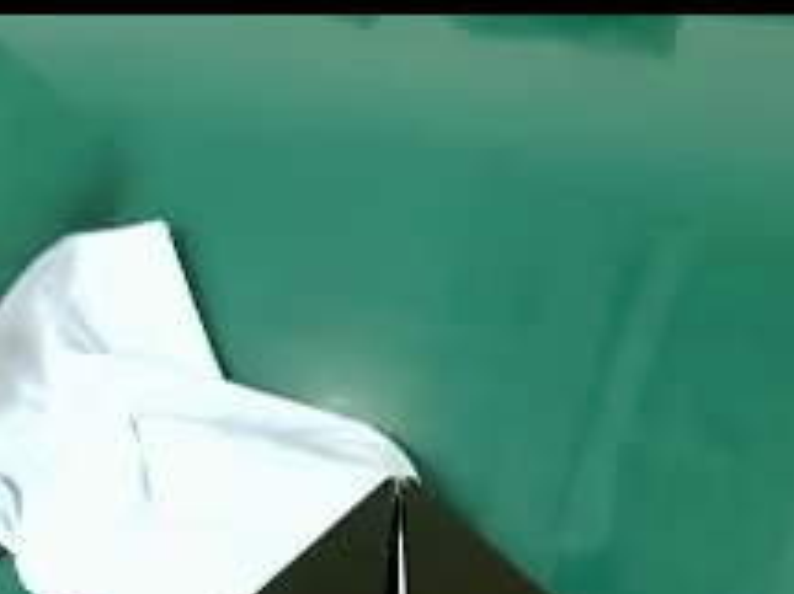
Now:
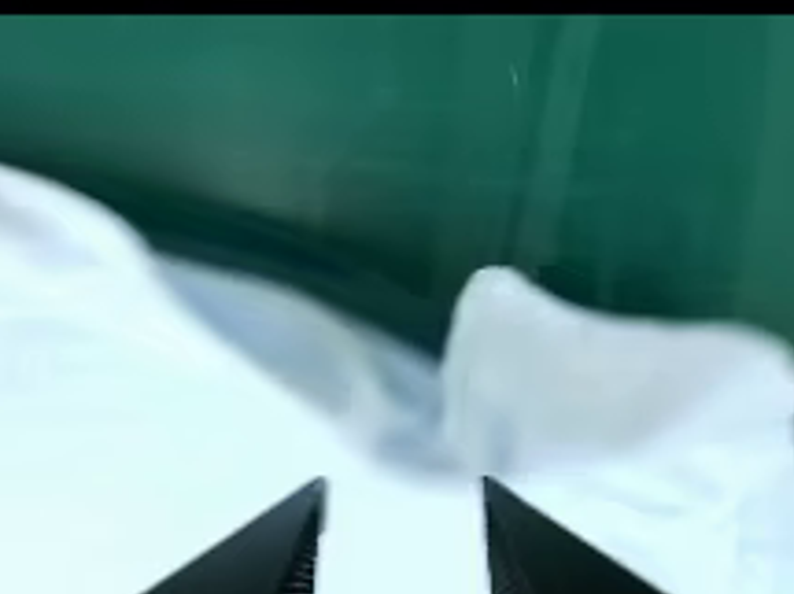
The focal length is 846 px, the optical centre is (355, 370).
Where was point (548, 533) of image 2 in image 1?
on the gripper
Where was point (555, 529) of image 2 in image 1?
on the gripper
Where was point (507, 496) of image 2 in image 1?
on the gripper
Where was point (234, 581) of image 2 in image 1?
on the gripper
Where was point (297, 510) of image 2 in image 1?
on the gripper
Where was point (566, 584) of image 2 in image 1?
on the gripper
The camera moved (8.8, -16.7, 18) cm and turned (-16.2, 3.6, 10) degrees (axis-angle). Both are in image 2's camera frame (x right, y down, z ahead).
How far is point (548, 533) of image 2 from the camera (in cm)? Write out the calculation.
Same point in image 1: it moves with the camera, so can't triangulate
Depth by eye ~ 13.9 cm
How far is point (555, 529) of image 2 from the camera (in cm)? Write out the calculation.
Same point in image 1: it moves with the camera, so can't triangulate
Depth by eye ~ 14.1 cm
